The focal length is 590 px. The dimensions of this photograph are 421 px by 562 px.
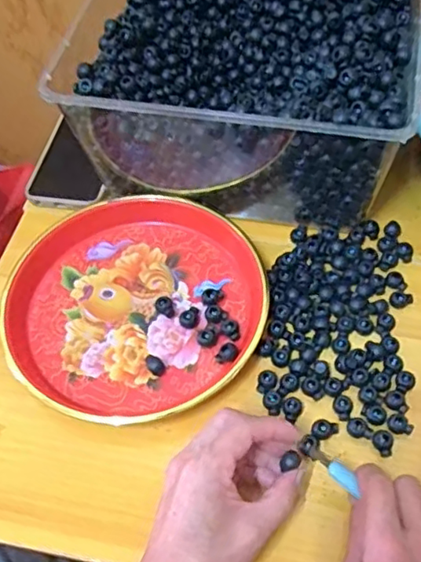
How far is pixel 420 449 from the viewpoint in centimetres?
43.4

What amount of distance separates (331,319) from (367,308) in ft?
0.10

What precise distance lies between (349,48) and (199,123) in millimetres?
140

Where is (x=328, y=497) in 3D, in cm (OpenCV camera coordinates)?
(8.6, 15.8, 42.4)

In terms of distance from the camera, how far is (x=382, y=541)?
346mm

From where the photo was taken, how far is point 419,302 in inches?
19.52

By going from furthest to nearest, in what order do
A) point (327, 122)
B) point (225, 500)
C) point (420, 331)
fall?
1. point (420, 331)
2. point (327, 122)
3. point (225, 500)

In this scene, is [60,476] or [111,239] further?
[111,239]

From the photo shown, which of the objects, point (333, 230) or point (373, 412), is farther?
point (333, 230)

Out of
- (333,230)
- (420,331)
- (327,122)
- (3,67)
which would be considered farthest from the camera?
(3,67)

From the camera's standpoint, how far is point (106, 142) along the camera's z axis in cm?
50.6

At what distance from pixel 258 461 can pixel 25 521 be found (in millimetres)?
176

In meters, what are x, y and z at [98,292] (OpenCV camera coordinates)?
(-0.098, 0.010, 0.525)

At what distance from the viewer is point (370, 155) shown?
1.471ft

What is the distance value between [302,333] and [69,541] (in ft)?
0.77

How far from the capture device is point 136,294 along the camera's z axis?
1.706 feet

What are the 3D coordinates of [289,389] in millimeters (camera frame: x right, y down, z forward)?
(62, 86, 462)

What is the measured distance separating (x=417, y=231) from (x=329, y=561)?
29.3 centimetres

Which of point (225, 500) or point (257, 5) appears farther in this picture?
point (257, 5)

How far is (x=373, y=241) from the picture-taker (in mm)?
528

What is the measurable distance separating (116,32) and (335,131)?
23.3cm

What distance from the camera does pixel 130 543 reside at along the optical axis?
420 mm

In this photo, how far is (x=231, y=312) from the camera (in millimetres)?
504
